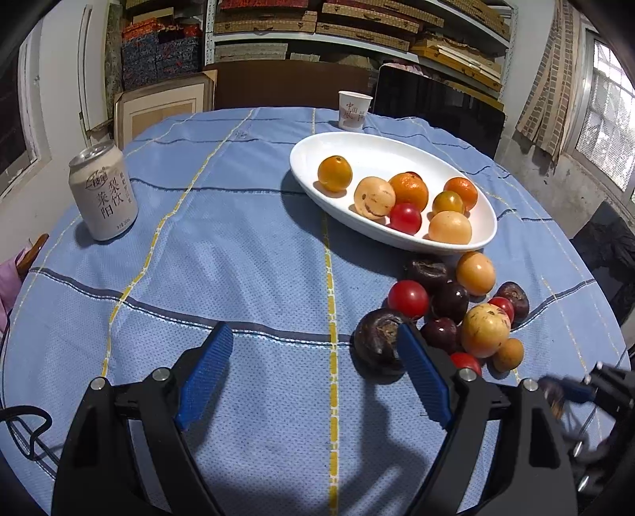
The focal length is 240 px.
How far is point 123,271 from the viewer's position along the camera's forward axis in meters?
0.161

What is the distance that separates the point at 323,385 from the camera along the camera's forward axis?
0.129 meters

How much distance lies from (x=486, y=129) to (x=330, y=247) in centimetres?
174.2

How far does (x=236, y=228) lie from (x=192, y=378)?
159 mm

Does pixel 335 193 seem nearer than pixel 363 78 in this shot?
Yes

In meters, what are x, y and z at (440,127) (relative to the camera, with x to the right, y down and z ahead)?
(0.766, -0.811, 1.168)

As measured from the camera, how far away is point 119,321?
0.423 ft

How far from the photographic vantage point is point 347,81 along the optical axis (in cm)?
104.7

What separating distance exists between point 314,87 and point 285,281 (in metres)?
1.290

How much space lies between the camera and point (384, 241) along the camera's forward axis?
0.190 meters

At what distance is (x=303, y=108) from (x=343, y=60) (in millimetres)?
902

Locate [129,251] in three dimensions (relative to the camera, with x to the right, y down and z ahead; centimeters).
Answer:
(-16.8, -1.0, 17.7)

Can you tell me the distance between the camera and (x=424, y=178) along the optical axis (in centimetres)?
32.1

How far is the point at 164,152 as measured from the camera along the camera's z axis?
315mm

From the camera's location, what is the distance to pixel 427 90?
100.8 cm

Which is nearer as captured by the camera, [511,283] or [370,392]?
[370,392]

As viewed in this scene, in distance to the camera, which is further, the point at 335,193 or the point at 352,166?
the point at 352,166

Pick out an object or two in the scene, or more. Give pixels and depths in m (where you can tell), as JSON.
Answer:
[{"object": "pale drink can", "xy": [103, 191]}, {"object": "paper cup", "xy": [354, 110], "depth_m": 0.429}, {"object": "white oval plate", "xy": [377, 151], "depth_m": 0.338}]
